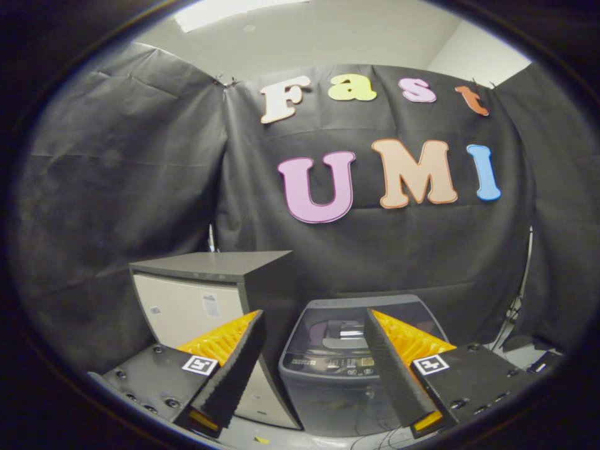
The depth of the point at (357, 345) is 35.7 centimeters.
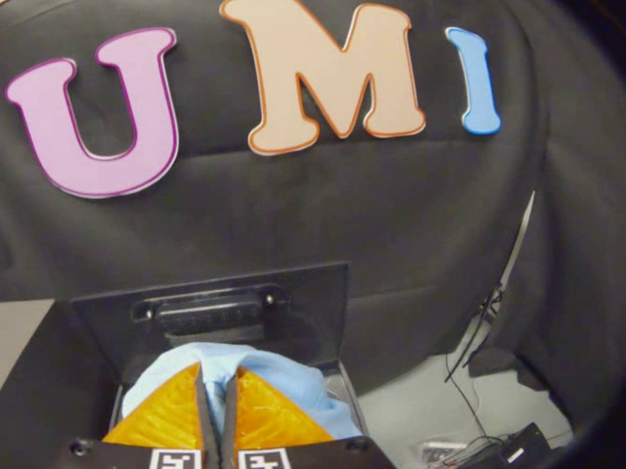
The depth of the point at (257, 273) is 33.1 centimeters.
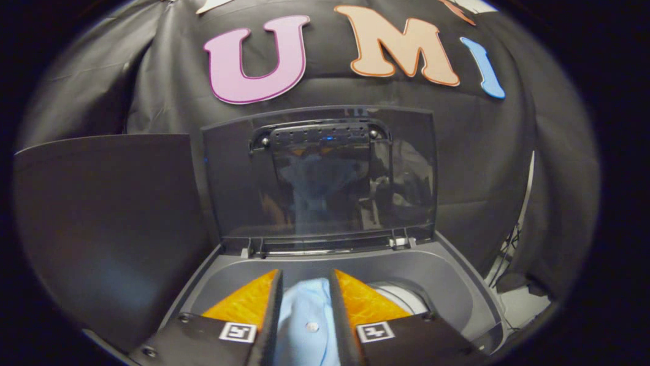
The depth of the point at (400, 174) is 27.3 centimeters.
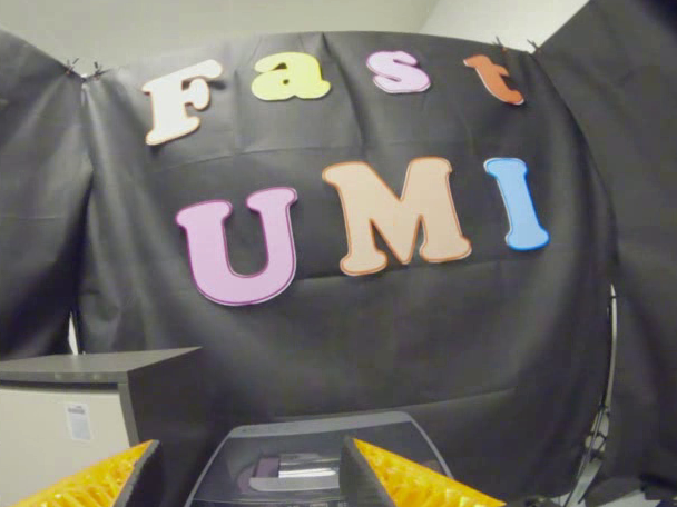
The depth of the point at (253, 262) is 83.0 centimeters.
